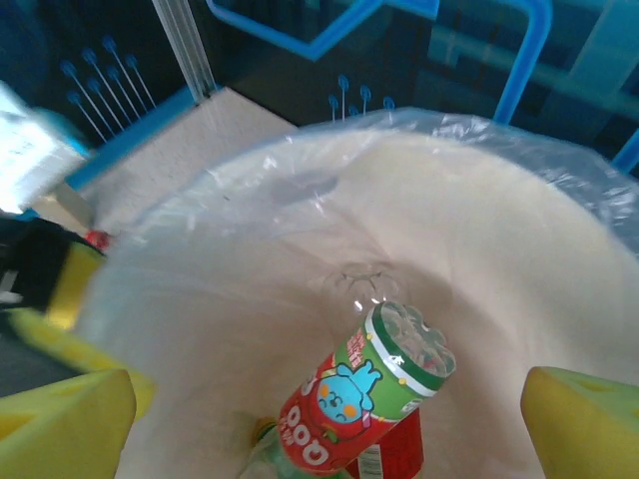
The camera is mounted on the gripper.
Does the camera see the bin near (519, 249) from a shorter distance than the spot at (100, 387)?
Nope
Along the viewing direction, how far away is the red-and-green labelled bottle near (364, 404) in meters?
0.230
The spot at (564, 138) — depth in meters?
0.372
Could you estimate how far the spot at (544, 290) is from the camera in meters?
0.221
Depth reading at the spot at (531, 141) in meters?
0.201
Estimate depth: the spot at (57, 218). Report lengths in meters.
0.531
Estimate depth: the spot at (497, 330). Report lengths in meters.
0.275
